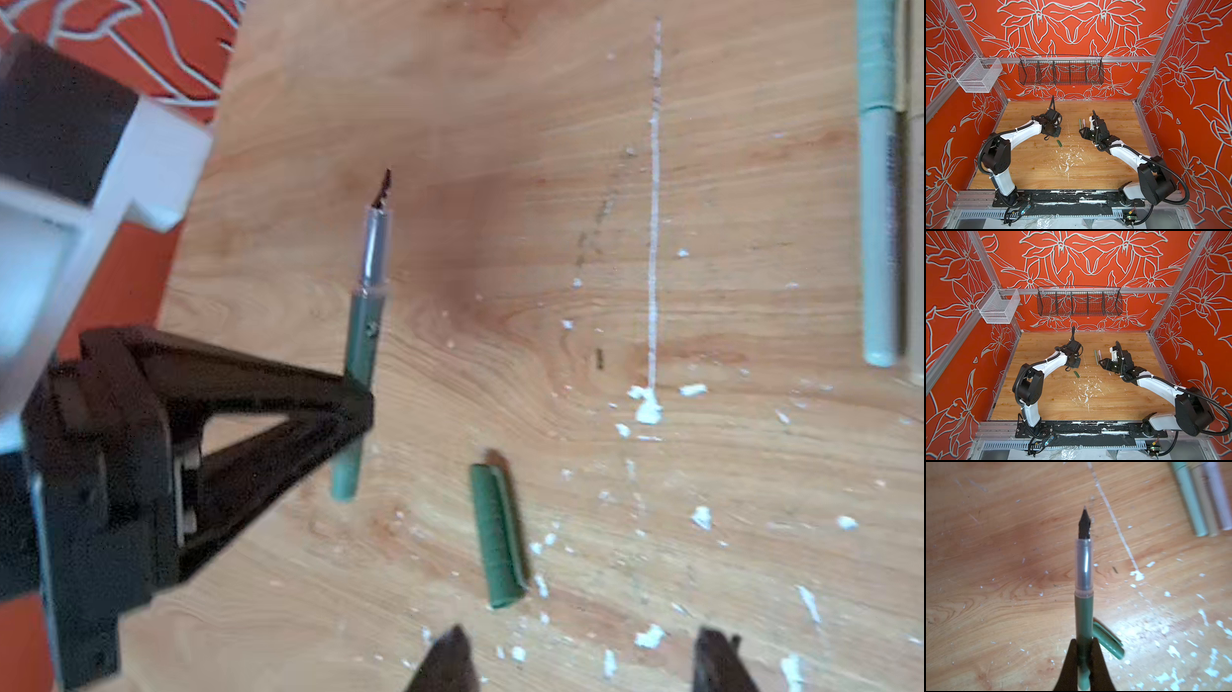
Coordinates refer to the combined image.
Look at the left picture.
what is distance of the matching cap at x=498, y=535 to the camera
29.3 cm
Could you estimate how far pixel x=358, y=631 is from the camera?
36.7 cm
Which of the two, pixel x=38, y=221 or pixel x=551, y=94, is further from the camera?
Pixel x=551, y=94
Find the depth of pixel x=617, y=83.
30.2 cm
